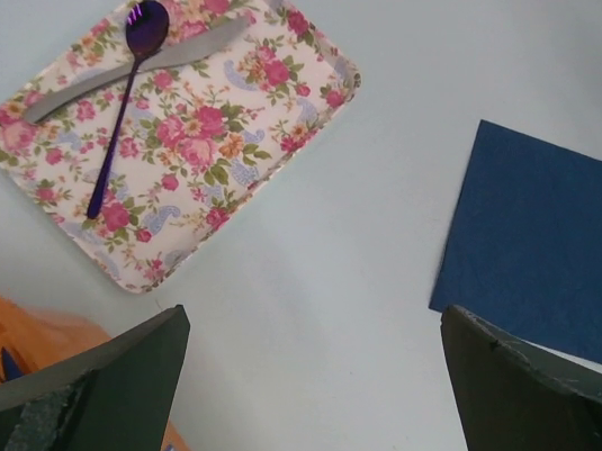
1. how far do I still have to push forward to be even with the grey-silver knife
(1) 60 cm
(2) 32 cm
2
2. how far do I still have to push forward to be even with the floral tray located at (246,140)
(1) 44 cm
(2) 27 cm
2
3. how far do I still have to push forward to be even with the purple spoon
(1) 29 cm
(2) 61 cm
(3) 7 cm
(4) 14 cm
1
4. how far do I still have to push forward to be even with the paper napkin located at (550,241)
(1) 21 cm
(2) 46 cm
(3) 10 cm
1
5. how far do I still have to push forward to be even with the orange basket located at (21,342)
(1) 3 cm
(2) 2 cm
1
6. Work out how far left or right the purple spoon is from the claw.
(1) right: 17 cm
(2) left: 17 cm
2
